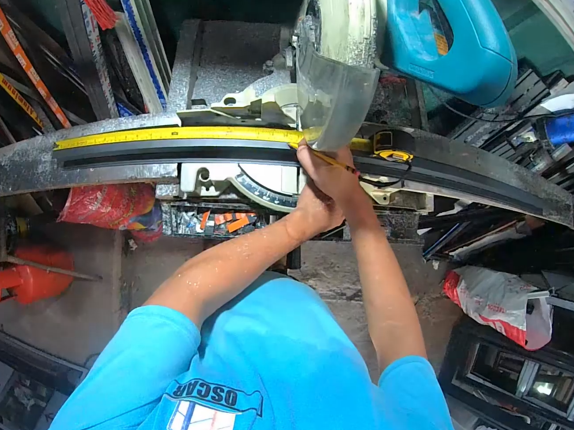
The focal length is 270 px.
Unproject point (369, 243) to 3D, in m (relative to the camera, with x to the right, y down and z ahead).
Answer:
(0.124, 0.040, 0.391)

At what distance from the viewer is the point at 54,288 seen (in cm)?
93.9

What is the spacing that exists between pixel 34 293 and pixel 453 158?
1.721 meters

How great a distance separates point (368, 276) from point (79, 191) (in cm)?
87.1

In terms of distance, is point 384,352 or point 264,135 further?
point 264,135

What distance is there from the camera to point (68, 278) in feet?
3.396

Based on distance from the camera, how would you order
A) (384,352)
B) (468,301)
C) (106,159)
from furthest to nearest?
(468,301) > (106,159) > (384,352)

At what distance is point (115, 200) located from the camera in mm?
833

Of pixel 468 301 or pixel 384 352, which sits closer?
pixel 384 352

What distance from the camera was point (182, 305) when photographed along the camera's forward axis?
26.3 centimetres

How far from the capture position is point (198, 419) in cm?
15.2

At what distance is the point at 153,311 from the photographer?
0.784 ft

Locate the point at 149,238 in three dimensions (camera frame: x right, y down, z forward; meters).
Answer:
(-0.724, 0.110, 1.309)

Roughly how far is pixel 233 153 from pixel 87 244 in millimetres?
1164

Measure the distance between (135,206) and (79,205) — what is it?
23.6cm

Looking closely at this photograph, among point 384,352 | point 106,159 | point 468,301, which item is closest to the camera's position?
point 384,352

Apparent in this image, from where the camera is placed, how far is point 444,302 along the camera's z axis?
4.733ft

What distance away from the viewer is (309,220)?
44.5 centimetres

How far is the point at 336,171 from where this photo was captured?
390mm

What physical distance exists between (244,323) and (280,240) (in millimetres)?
134

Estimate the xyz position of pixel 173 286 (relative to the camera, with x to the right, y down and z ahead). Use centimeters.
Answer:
(-12.6, 7.9, 27.6)

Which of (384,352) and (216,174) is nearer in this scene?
(384,352)

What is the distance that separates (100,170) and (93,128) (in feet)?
0.359
